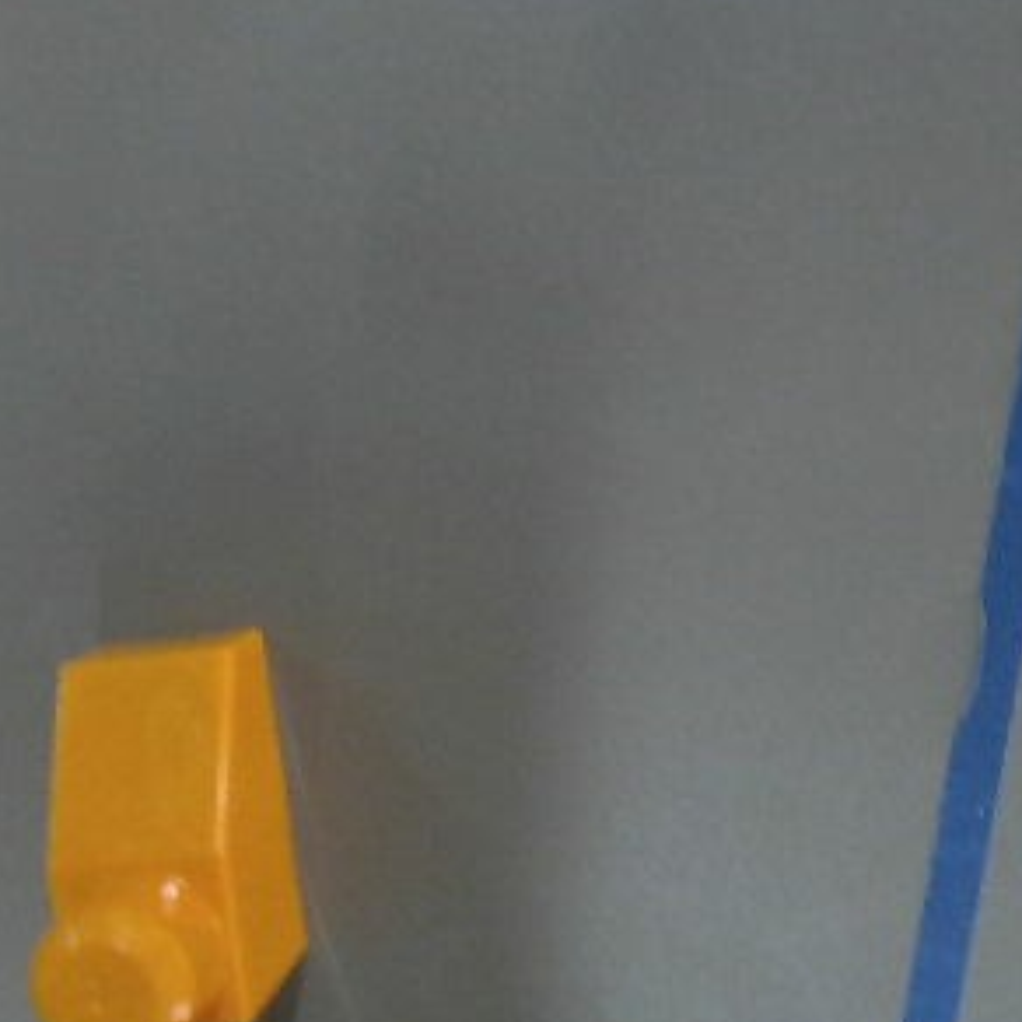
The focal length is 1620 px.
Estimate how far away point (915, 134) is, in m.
0.284
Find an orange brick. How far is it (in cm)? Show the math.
Position in the image: (166, 883)
Edge pixels: (51, 866), (290, 835)
Size in pixels = sqrt((290 - 51)**2 + (866 - 835)**2) = 241 px
Real size ~ 4.3 cm
Distance from the camera = focal length * real size / size in pixels = 1620 * 4.3 / 241 = 28.9 cm
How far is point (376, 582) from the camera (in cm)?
29.7
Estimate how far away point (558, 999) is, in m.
0.306
